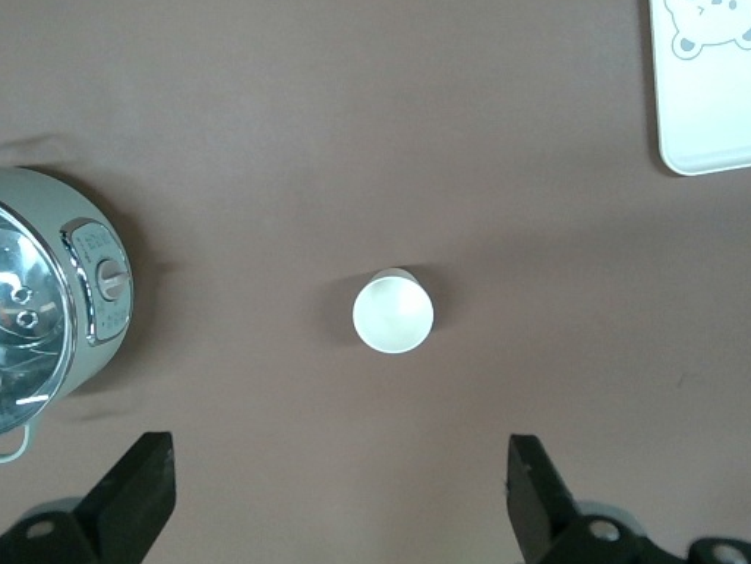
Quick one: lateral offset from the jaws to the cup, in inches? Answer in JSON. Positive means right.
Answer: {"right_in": 1.0}
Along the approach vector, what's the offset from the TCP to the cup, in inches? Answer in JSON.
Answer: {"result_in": 14.5}
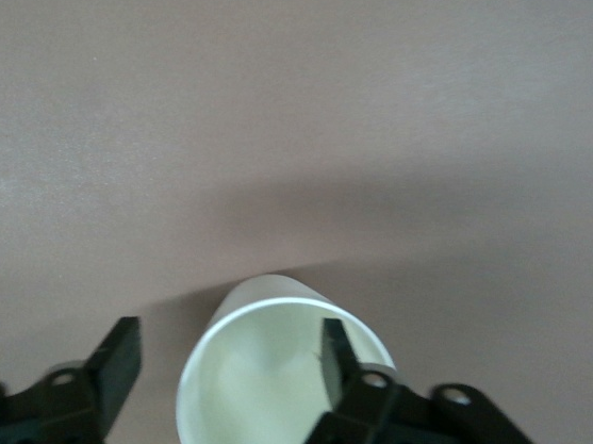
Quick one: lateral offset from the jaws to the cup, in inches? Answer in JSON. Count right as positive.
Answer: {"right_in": 0.3}
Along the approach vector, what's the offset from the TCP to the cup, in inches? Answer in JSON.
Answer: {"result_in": 1.6}
